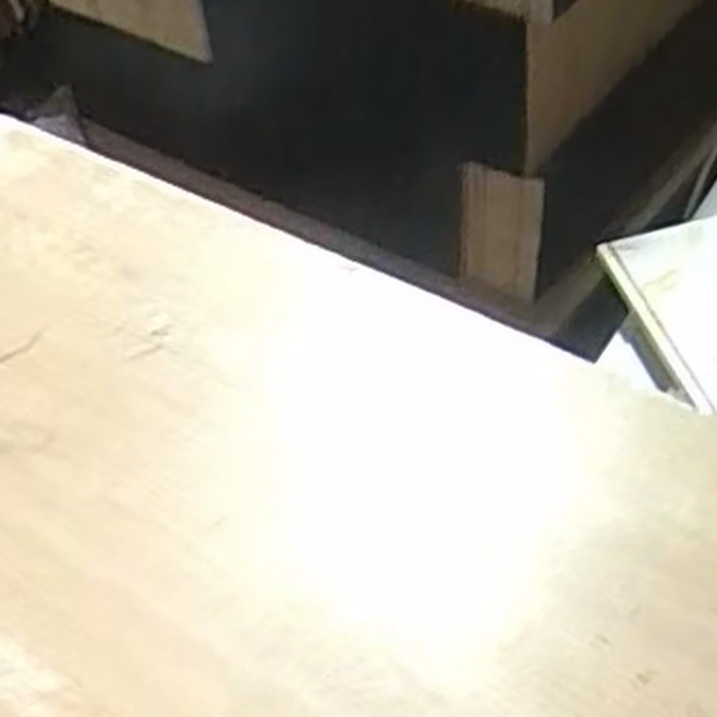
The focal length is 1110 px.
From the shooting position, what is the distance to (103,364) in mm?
668

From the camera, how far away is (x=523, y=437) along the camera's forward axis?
23.37 inches

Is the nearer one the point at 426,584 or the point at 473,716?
the point at 473,716

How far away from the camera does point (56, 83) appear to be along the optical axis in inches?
84.57

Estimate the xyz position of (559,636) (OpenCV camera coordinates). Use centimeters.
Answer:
(9.5, 13.1, 50.9)

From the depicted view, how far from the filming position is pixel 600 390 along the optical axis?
0.611m

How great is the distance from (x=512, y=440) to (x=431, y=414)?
4.7 centimetres

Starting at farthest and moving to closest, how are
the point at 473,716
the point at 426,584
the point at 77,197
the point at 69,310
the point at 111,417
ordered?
the point at 77,197 → the point at 69,310 → the point at 111,417 → the point at 426,584 → the point at 473,716

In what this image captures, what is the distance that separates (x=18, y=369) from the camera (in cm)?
67.3

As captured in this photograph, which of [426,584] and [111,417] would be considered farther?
[111,417]

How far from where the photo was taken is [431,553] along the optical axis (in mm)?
555

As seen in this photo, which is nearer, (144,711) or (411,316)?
(144,711)

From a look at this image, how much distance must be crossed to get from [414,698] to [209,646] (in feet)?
0.343

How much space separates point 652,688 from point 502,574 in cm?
9.5

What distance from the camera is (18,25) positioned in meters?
2.142

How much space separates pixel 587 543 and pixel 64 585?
0.872 feet

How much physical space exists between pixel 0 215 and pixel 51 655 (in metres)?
0.352

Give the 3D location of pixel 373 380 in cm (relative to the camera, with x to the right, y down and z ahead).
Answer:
(0.9, 1.3, 63.4)

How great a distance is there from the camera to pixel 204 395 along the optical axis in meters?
0.640

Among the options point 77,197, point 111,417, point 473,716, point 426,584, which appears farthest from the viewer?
point 77,197

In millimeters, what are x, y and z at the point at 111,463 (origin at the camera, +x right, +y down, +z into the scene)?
(-135, 58, 613)

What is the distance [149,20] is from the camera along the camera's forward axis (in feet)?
6.395
